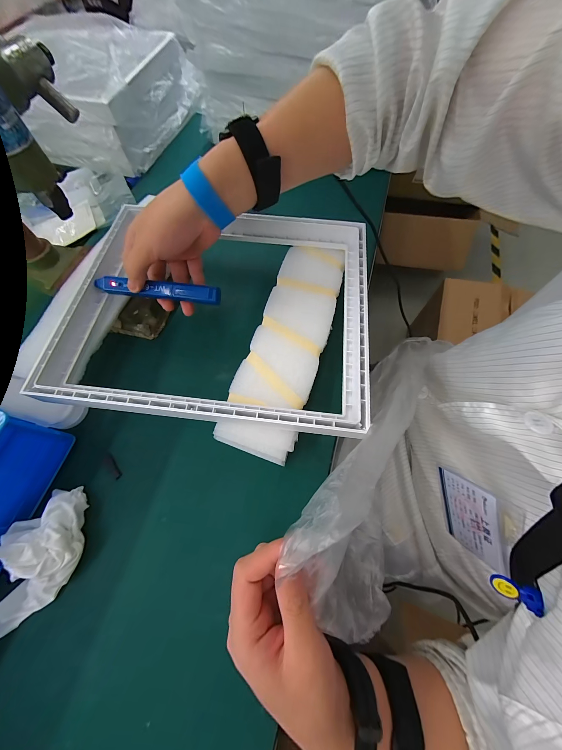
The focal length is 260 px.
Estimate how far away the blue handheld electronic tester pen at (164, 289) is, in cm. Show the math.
Opposite edges: (94, 283), (220, 296)
Physical span across the line of sight ≈ 14.6 cm
Apparent span = sqrt((220 - 94)^2 + (296 - 283)^2) = 127 px
Depth = focal length * physical span / apparent span = 260 * 14.6 / 127 = 29.9 cm
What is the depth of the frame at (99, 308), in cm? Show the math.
Opposite edges: (26, 376), (368, 406)
Physical span across the line of sight ≈ 39.9 cm
Apparent span = sqrt((368 - 26)^2 + (406 - 376)^2) = 343 px
Depth = focal length * physical span / apparent span = 260 * 39.9 / 343 = 30.2 cm
